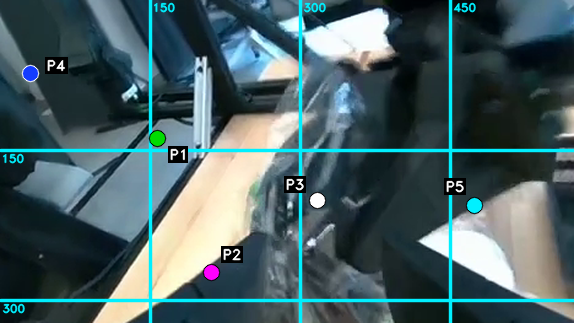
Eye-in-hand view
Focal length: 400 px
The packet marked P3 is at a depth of 14.6 centimetres.
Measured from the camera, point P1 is 242.2 centimetres away.
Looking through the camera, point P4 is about 266.3 centimetres away.
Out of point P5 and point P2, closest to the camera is point P2.
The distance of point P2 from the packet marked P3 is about 7.4 centimetres.
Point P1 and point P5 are 243.4 centimetres apart.
